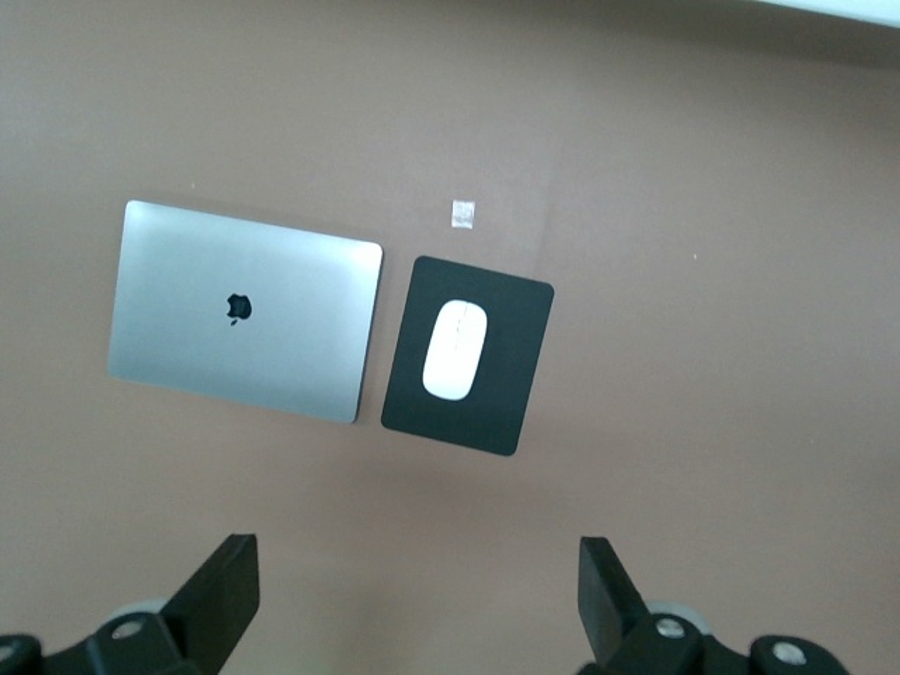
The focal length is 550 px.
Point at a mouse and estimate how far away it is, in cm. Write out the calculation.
Location: (460, 326)
Edge pixels: (442, 398), (468, 301)
Apparent size = √((468 − 442)² + (398 − 301)²) = 100 px
Physical size ≈ 11.8 cm
Distance from the camera = focal length × physical size ÷ apparent size = 550 × 11.8 ÷ 100 = 64.9 cm
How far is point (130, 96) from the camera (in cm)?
61.8
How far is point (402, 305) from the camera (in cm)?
62.9
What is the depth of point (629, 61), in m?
0.591
